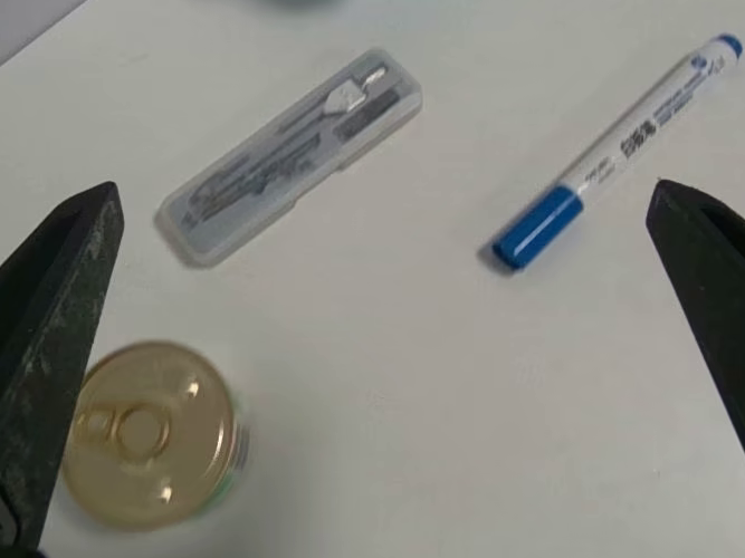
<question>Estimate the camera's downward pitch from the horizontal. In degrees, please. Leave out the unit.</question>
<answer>71</answer>
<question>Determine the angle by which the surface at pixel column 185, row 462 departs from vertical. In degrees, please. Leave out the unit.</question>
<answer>89</answer>
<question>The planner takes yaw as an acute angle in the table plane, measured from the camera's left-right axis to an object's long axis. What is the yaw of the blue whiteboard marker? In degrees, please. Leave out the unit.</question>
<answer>43</answer>
